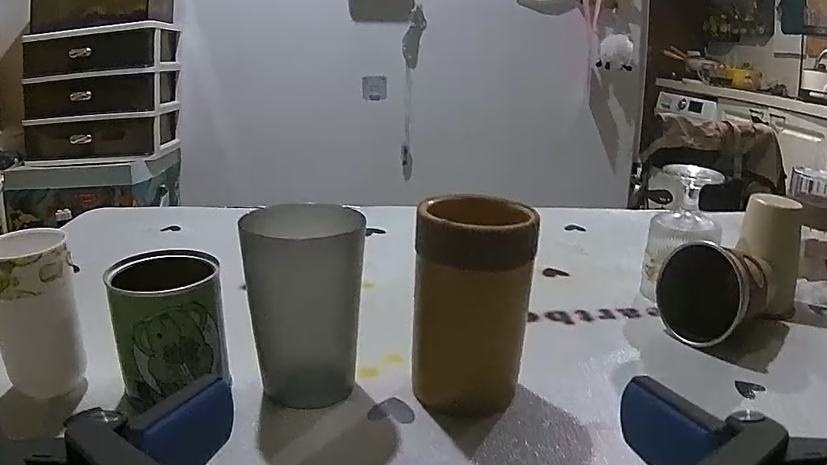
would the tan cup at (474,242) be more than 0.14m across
No
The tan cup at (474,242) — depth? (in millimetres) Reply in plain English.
Along the camera's viewing axis, the tan cup at (474,242) is 316mm out.
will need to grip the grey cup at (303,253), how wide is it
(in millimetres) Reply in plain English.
A grasp on the grey cup at (303,253) requires a jaw opening of about 64mm.
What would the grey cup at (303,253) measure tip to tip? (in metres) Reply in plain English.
The longest measurement of the grey cup at (303,253) is around 0.126m.
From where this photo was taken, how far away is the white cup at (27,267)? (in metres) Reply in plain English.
The camera sees the white cup at (27,267) at a depth of 0.290m.
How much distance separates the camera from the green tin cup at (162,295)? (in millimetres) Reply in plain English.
Measured from the camera, the green tin cup at (162,295) is 308mm away.
